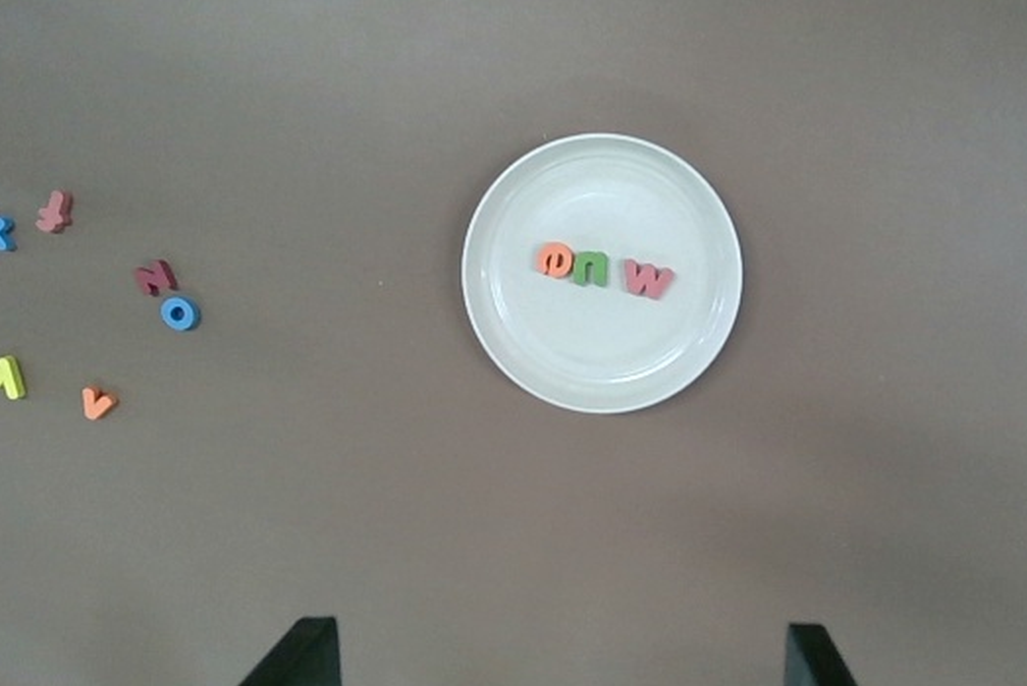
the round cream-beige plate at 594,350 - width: 20 centimetres
